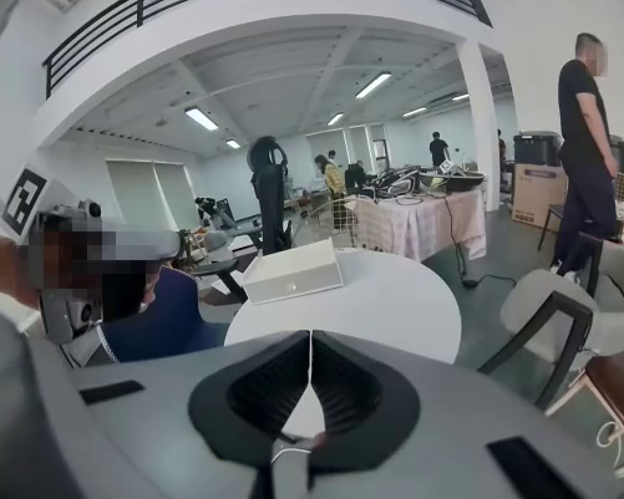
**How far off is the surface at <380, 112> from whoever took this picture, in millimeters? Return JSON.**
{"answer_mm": 4310}

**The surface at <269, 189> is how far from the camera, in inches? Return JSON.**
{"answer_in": 31.1}

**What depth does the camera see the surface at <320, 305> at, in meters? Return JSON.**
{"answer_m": 0.411}

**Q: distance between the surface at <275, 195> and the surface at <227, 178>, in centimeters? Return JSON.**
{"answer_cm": 490.9}

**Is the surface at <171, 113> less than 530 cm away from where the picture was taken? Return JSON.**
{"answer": true}

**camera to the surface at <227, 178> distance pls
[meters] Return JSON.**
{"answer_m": 4.844}

